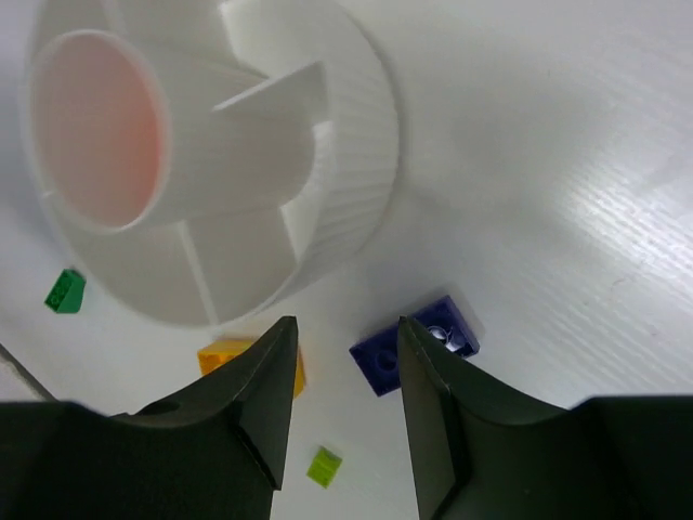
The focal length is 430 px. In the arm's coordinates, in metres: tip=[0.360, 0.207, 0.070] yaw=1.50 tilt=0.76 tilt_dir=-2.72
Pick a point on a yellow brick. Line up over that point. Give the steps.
Yellow brick: pixel (222, 351)
Spot straight below the gripper: (414, 274)
Error right in the image ≈ -0.117 m
Error up in the image ≈ -0.056 m
Image right, in the arm's axes = (cos(yaw), sin(yaw)) = (cos(1.50), sin(1.50)) = (0.071, 0.997)
Image up, in the arm's axes = (-sin(yaw), cos(yaw)) = (-0.997, 0.071)
Move = error right × image right + error up × image up = -0.117 × (0.071, 0.997) + (-0.056) × (-0.997, 0.071) = (0.048, -0.121) m
Target = tip + move = (0.360, 0.207) + (0.048, -0.121) = (0.408, 0.086) m
Length of the move = √(0.048² + (-0.121)²) = 0.130 m
Lined up before moving (within 0.02 m)? 0.130 ≥ 0.02, so no
